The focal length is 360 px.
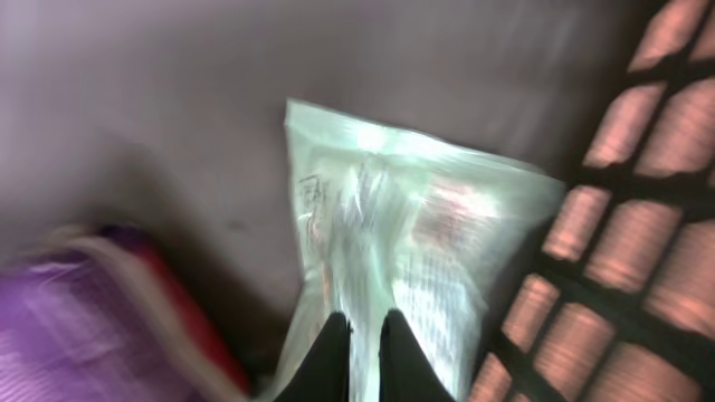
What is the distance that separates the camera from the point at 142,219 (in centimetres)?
16.0

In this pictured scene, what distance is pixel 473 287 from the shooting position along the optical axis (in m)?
0.139

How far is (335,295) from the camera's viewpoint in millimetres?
138

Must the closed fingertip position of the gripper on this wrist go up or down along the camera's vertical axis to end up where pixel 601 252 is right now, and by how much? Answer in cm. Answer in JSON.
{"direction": "up", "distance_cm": 1.8}

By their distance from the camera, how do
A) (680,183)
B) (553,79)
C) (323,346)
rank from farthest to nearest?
(553,79) > (680,183) > (323,346)

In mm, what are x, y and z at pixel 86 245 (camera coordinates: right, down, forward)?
(-93, 15, 122)

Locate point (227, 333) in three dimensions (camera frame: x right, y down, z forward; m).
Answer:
(-0.061, 0.061, 0.168)

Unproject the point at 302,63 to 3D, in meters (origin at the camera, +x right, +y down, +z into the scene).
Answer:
(-0.023, -0.057, 0.150)

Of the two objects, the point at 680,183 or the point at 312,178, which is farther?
the point at 312,178

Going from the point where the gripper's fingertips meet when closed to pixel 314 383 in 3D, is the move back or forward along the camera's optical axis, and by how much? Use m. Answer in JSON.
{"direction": "back", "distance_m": 0.035}

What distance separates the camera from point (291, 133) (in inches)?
5.97

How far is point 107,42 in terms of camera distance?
15.0 centimetres

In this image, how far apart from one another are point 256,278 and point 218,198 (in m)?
0.040

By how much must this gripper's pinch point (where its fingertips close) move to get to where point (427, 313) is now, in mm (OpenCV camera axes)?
(27, 9, 42)

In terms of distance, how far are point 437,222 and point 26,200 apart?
0.583ft

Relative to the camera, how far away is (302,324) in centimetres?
14.9

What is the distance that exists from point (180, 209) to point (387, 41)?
0.373ft

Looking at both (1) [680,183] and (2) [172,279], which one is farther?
(2) [172,279]

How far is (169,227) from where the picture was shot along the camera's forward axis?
16.0 centimetres

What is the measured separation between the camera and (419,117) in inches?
5.96

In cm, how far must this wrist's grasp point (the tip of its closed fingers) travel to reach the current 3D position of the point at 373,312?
4.2

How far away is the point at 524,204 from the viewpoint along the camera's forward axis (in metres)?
0.137

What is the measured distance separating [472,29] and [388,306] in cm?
11.5

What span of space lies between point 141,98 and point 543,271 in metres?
0.174

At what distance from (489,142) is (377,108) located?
49 mm

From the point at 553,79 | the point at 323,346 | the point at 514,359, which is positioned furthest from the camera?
the point at 553,79

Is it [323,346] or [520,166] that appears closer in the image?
[323,346]
